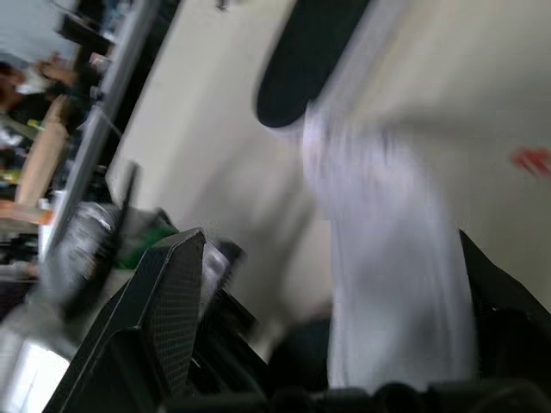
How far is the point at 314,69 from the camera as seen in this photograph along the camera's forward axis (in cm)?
18.4

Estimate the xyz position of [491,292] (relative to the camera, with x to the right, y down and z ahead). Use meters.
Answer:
(0.042, 0.017, 0.066)

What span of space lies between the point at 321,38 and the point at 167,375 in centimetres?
18.1

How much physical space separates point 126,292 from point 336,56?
155mm

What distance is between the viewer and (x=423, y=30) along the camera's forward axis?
15.7 cm

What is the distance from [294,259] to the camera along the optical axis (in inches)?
7.23

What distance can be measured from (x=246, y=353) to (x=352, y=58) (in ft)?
0.520

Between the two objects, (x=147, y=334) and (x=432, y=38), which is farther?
(x=432, y=38)

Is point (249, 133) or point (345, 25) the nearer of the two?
point (345, 25)

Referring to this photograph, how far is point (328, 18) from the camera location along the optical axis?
18.5cm

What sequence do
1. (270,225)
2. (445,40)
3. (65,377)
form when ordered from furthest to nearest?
(270,225) → (445,40) → (65,377)

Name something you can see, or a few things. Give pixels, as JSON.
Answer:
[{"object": "strap", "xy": [387, 259]}]

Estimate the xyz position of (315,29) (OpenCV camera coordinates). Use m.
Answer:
(0.021, -0.103, 0.191)

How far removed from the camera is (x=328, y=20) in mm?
185

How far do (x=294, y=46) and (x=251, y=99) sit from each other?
0.190ft

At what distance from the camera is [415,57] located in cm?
15.6

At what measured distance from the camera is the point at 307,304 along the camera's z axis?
16.8 centimetres

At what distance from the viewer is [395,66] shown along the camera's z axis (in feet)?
0.533
